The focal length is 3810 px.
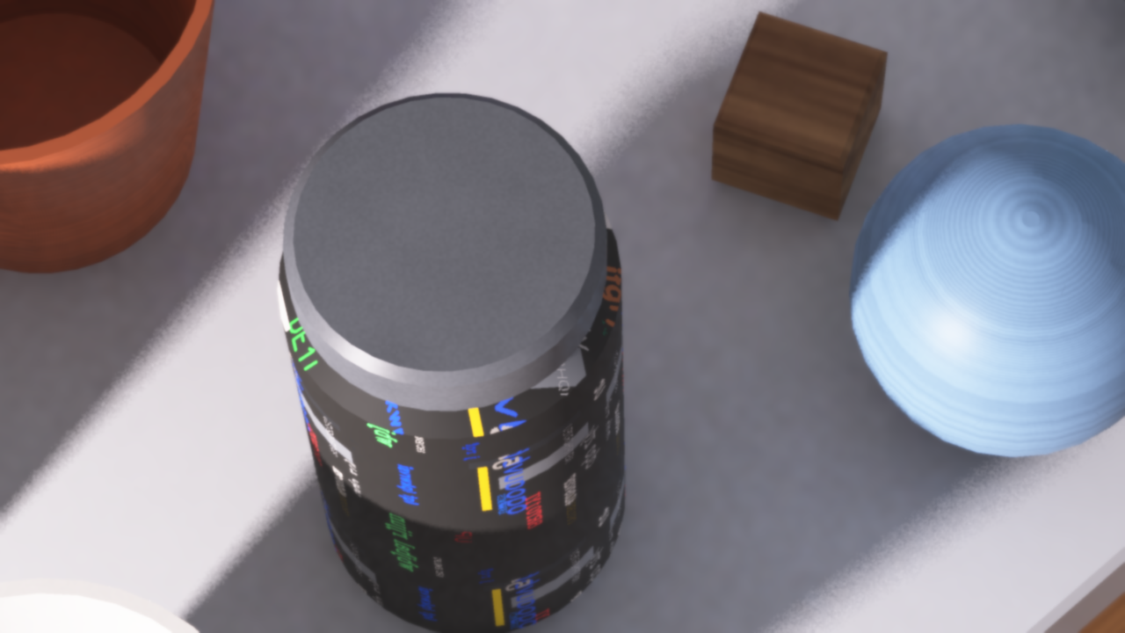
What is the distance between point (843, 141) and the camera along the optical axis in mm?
784

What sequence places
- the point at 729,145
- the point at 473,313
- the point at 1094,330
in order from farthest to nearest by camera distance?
the point at 729,145
the point at 1094,330
the point at 473,313

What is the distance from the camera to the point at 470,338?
0.654m

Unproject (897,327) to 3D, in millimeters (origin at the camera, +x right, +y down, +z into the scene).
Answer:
(66, 2, 744)

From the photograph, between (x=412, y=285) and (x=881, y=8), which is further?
(x=881, y=8)

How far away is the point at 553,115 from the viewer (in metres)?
0.820

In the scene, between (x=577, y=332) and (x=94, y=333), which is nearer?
(x=577, y=332)

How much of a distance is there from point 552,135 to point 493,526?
0.082 meters

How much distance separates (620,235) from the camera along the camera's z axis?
808mm

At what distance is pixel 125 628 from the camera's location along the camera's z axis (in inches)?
27.25

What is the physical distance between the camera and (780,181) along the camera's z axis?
31.48 inches

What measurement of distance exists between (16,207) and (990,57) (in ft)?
0.703

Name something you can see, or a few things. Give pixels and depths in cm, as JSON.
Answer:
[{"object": "cube", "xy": [798, 115], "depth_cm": 78.6}, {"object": "jar", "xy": [459, 360], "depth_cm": 65.3}]

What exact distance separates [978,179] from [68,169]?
17.7cm

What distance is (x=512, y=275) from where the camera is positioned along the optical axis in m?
0.659

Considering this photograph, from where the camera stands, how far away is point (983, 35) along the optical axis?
0.825 metres

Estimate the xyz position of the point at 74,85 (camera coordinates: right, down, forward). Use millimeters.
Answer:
(-105, -50, 820)
